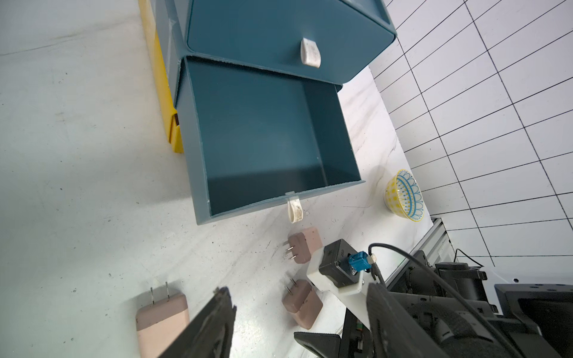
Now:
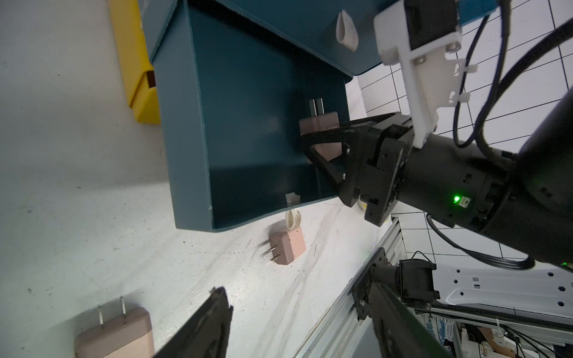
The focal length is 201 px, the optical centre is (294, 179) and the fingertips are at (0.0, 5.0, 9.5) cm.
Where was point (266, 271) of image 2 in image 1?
[286, 269]
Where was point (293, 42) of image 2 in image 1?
[273, 70]
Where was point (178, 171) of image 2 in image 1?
[190, 179]
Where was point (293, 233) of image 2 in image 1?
[309, 233]
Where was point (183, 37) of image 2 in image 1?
[187, 86]
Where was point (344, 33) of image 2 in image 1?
[306, 55]
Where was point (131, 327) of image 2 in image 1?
[172, 304]
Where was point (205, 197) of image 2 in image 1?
[205, 194]
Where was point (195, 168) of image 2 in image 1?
[196, 173]
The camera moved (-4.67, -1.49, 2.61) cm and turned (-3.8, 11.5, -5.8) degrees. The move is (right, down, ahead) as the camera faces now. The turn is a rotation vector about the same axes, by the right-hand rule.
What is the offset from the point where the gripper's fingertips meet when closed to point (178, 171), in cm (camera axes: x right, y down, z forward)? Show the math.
In image 1: (190, 179)
Lens distortion: small
With the camera's turn undone = (190, 179) rotated by (3.8, -11.5, 5.8) degrees = (133, 150)
Disparity in x = 133 - 178 = -45 px
Pixels from centre = 133 - 294 = -161 px
Depth = (focal length · move right - pixels from centre · move ahead) / disparity = (201 · (-4.67) - (-161) · 2.61) / (-45) = (-938.67 - (-420.21)) / (-45) = -518.46 / (-45) = 11.5 cm
Right of the camera = (x - centre x) · depth / focal length = (178 - 294) · 11.5 / 201 = -6.6 cm
Down from the camera = (y - centre y) · depth / focal length = (171 - 179) · 11.5 / 201 = -0.5 cm
Offset = (right, down, depth) - fingertips = (-6.6, -0.5, 11.5) - (0.0, 5.0, 9.5) = (-6.6, -5.5, 2.0) cm
Between the fingers? no
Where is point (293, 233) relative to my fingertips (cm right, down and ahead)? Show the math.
In image 1: (309, 233)
Lens distortion: small
With the camera's turn undone = (309, 233) rotated by (3.8, -11.5, 5.8) degrees = (264, 218)
Disparity in x = 264 - 293 = -29 px
Pixels from centre = 264 - 294 = -30 px
Depth = (focal length · move right - pixels from centre · move ahead) / disparity = (201 · (-4.67) - (-30) · 2.61) / (-29) = (-938.67 - (-78.3)) / (-29) = -860.37 / (-29) = 29.7 cm
Right of the camera ≈ -0.2 cm
Down from the camera ≈ 7.5 cm
Offset = (right, down, depth) - fingertips = (-0.2, 7.5, 29.7) - (0.0, 5.0, 9.5) = (-0.2, 2.5, 20.2) cm
Between the fingers? no
